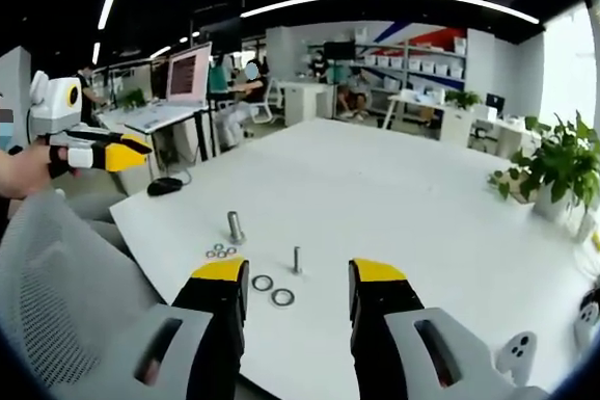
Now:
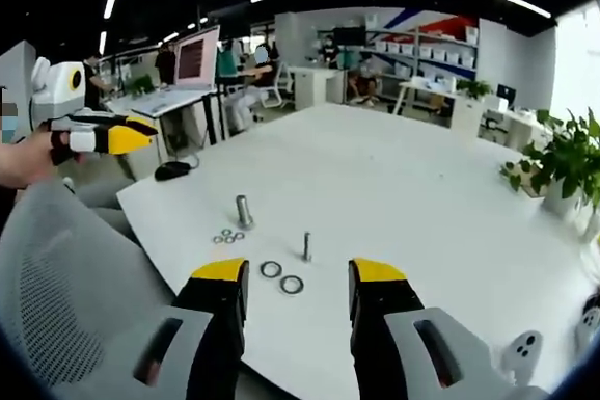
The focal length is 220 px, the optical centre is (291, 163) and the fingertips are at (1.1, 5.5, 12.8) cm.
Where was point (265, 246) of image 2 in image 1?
[256, 261]
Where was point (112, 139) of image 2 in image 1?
[109, 157]
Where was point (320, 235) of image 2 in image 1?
[310, 248]
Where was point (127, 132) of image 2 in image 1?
[123, 150]
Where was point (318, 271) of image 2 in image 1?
[309, 283]
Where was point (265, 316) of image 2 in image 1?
[258, 326]
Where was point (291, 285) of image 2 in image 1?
[282, 298]
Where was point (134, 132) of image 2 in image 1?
[129, 150]
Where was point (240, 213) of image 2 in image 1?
[231, 228]
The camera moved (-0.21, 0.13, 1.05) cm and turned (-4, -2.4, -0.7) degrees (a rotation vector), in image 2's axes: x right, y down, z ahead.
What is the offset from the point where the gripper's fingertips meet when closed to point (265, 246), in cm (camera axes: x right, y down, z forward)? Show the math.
Match in image 1: (256, 261)
Lens distortion: small
Corrected for the turn = (256, 261) rotated by (4, 2.4, 0.7) degrees = (265, 242)
Parallax in y = 242 - 246 = -4 px, too small to triangulate
Estimated depth ≈ 35.2 cm
Right of the camera ≈ -4.4 cm
Down from the camera ≈ 14.0 cm
Offset = (right, down, depth) - fingertips = (-4.4, 14.0, 35.2) - (1.1, 5.5, 12.8) = (-5.5, 8.5, 22.4) cm
If I closed now, would that point be between the fingertips? no
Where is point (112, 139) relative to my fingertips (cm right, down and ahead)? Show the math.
Match in image 1: (109, 157)
Lens distortion: too large to triangulate
Estimated depth ≈ 18.1 cm
Right of the camera ≈ -19.6 cm
Down from the camera ≈ -2.6 cm
Offset = (right, down, depth) - fingertips = (-19.6, -2.6, 18.1) - (1.1, 5.5, 12.8) = (-20.7, -8.1, 5.3) cm
If I closed now, would that point be between the fingertips? no
